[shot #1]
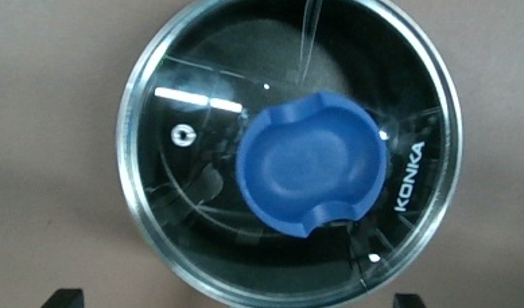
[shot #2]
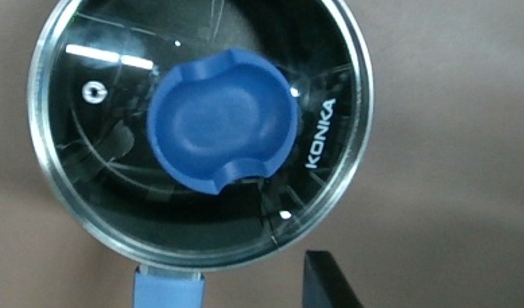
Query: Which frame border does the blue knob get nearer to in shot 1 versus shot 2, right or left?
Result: Right
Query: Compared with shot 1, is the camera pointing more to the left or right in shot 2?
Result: Right
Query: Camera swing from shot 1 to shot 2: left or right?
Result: Right
